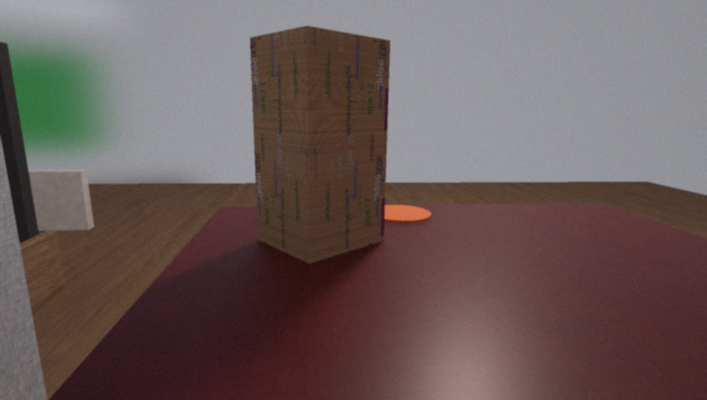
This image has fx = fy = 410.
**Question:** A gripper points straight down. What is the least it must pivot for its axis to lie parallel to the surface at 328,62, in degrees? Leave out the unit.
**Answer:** 0

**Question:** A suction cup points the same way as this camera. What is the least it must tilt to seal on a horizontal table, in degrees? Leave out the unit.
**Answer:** 77

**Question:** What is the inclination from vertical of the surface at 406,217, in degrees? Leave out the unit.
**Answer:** 89

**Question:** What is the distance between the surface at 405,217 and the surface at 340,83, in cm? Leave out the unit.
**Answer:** 27

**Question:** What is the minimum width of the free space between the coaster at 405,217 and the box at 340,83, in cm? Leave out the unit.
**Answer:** 7

